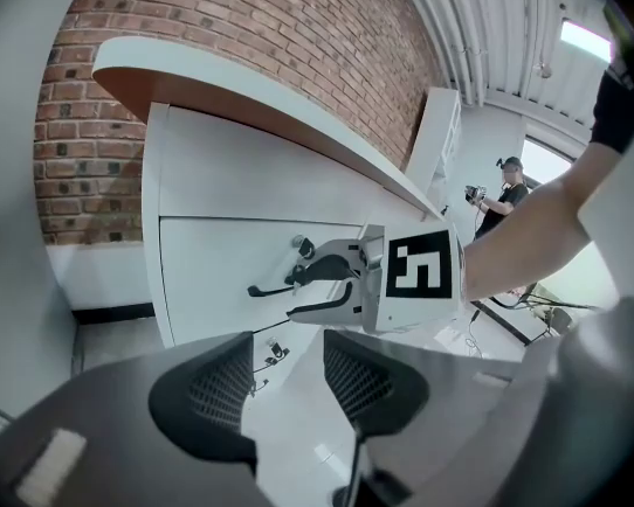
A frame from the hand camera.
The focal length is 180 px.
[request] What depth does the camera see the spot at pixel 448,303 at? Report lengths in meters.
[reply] 0.111 m.
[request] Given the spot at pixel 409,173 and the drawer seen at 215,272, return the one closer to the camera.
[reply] The drawer seen at 215,272.
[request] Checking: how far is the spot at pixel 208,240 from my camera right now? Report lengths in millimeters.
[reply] 139 mm.
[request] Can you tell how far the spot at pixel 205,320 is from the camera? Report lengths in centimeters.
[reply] 18.1 cm.
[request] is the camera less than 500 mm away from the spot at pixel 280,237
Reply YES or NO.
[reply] YES.
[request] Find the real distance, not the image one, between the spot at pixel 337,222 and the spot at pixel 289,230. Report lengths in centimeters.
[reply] 8.6 cm.
